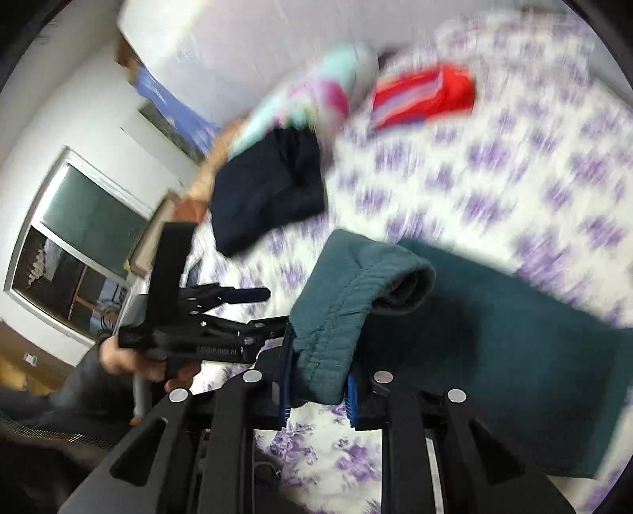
Q: Which is more close to camera, the spot at (129,250) or the spot at (185,94)?
A: the spot at (185,94)
Q: Find a bed. Give the pixel, then the depth in inches.
A: (514,166), 8.0 inches
Q: please estimate depth for the teal pants at (494,328)
[inches]
A: About 6.3 inches.
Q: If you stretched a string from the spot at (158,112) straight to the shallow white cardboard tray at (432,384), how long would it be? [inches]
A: I'd need a view that shows the shallow white cardboard tray, and this one doesn't.
